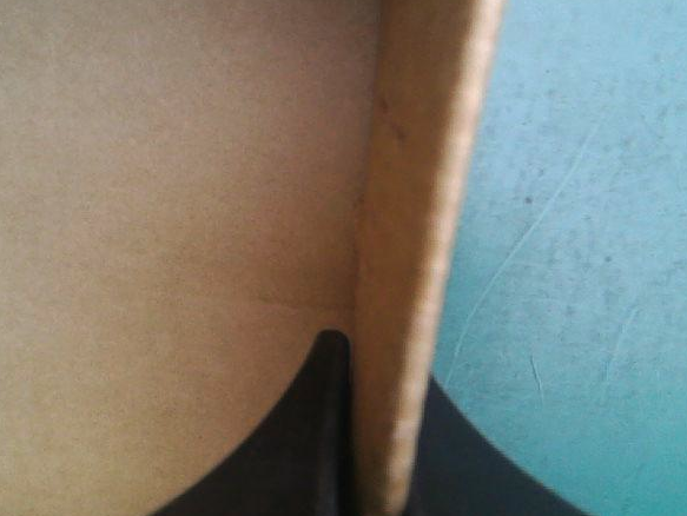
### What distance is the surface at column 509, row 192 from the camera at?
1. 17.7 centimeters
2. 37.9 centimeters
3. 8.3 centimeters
1

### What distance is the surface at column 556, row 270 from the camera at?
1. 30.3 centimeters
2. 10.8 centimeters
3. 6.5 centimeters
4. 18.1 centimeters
4

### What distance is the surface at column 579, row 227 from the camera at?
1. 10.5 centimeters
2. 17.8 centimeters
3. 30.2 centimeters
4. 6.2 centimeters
2

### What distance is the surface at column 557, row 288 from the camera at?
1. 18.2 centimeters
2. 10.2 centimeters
1

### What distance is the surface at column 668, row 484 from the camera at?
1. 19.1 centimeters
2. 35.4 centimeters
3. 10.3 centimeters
1

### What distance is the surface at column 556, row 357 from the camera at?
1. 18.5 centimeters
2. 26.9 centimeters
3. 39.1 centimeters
1

